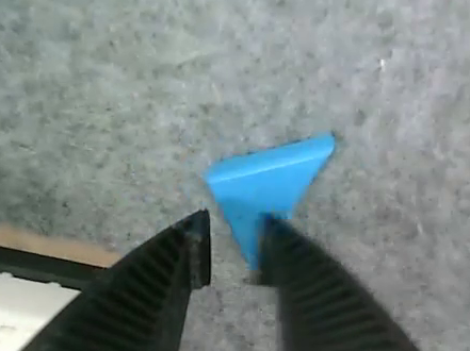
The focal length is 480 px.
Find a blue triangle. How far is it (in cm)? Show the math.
Location: (269, 181)
Edge pixels: (225, 158), (295, 204)
Apparent span = √((295 − 225)² + (204 − 158)²) = 84 px
True span ≈ 2.3 cm
Depth = focal length × true span / apparent span = 480 × 2.3 / 84 = 13.1 cm
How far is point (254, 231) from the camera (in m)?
0.138
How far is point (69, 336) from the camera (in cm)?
8.4
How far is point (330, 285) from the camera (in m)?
0.101
